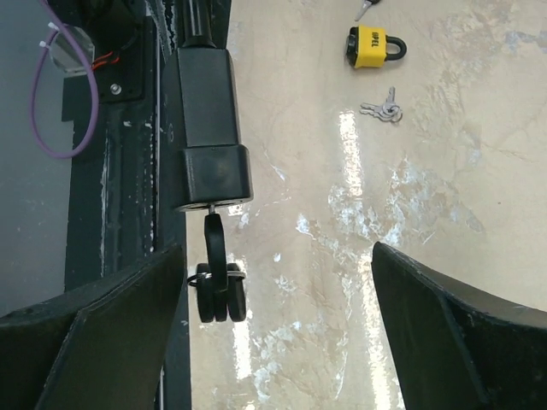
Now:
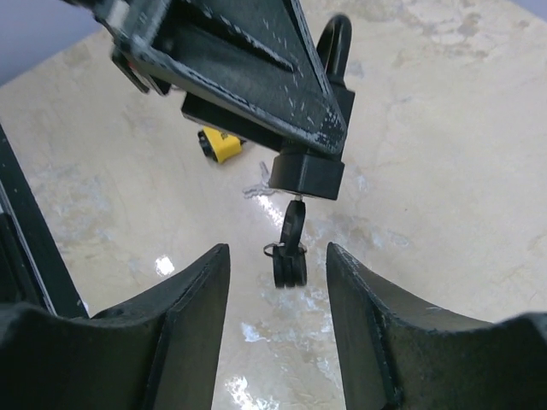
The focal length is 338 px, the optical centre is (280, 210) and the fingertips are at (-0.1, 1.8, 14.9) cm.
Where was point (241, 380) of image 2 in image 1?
[276, 254]
